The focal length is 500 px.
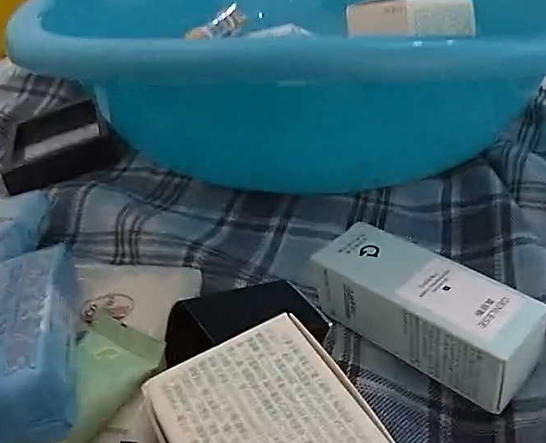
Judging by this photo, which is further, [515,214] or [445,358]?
[515,214]

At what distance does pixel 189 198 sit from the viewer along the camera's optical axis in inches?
9.79

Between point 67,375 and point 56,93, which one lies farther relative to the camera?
point 56,93

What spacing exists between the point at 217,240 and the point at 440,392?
113mm

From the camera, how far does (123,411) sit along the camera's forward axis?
0.453ft

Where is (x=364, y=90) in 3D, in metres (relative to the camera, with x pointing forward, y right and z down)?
(0.170, 0.031, -0.047)

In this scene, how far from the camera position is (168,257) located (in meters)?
0.202

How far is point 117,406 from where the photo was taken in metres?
0.138

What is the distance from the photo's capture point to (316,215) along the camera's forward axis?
22.8 centimetres

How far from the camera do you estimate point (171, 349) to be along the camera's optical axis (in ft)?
0.467

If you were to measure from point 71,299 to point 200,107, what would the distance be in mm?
83

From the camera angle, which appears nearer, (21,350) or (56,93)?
(21,350)

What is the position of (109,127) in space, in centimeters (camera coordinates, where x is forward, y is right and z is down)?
(28.5, -9.7, -5.8)

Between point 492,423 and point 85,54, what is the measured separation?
0.186 m

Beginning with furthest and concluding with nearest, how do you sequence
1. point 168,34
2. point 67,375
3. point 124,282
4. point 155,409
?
point 168,34 → point 124,282 → point 67,375 → point 155,409

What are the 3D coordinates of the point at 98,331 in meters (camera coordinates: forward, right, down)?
(0.158, -0.059, 0.035)

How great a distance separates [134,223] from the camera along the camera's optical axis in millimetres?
217

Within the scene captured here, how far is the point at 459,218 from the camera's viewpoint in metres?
0.215

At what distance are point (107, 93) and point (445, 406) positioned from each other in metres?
0.190

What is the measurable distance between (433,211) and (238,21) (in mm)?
213

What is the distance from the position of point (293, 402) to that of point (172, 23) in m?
0.340

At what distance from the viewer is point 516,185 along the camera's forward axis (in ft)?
0.714

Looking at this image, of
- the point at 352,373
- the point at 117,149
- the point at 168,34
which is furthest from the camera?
the point at 168,34
